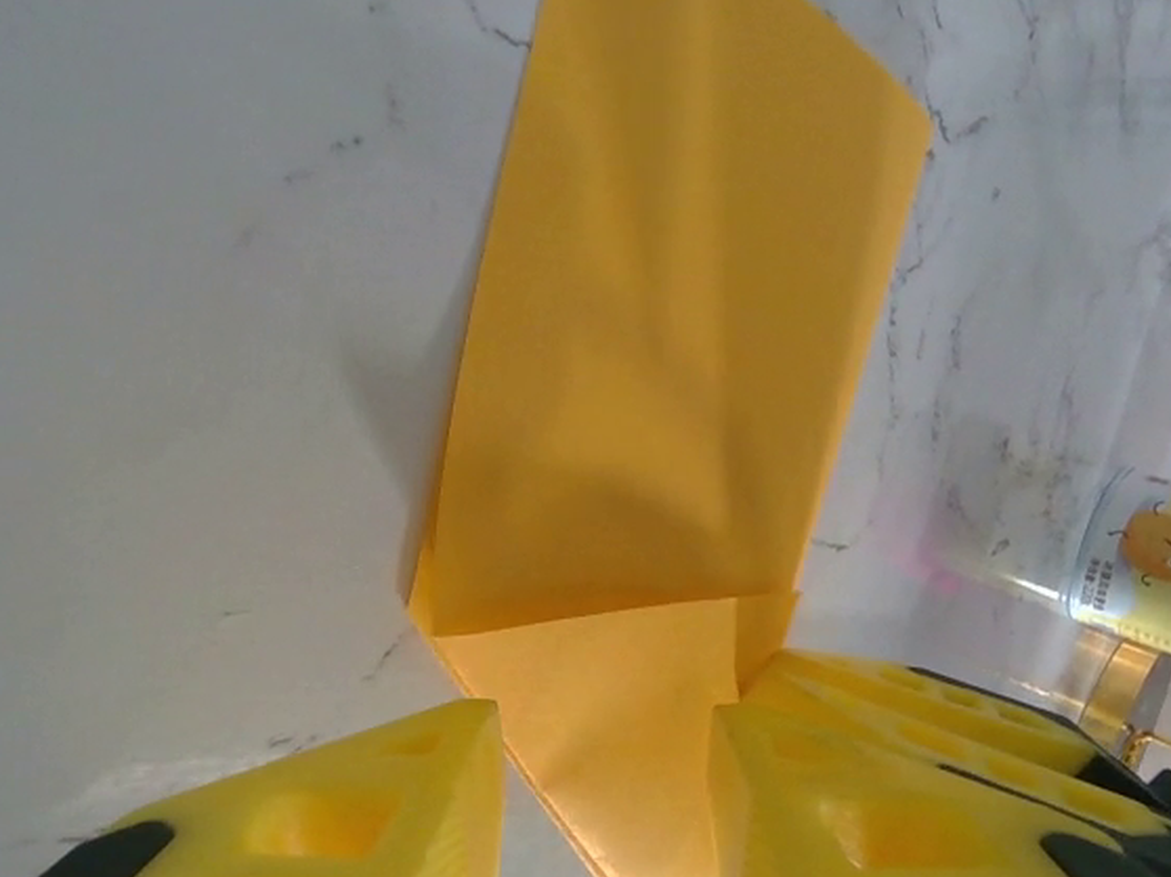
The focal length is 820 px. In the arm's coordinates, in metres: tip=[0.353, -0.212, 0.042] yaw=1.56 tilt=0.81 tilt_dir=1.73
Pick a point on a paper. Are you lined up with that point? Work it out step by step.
Paper: pixel (712, 173)
Going straight down, the gripper lands at: (452, 642)
Offset right in the image ≈ 0.052 m
Offset up in the image ≈ 0.061 m
Image right, in the arm's axes = (cos(yaw), sin(yaw)) = (cos(1.56), sin(1.56)) = (0.011, 1.000)
Image up, in the arm's axes = (-sin(yaw), cos(yaw)) = (-1.000, 0.011)
Move = offset right · image right + offset up · image up = 0.052 · (0.011, 1.000) + 0.061 · (-1.000, 0.011) = (-0.060, 0.053) m
New position = tip + move = (0.353, -0.212) + (-0.060, 0.053) = (0.293, -0.159) m
Distance to move = √((-0.060)² + 0.053²) = 0.080 m
Lined up (within 0.02 m)? 0.080 ≥ 0.02, so no
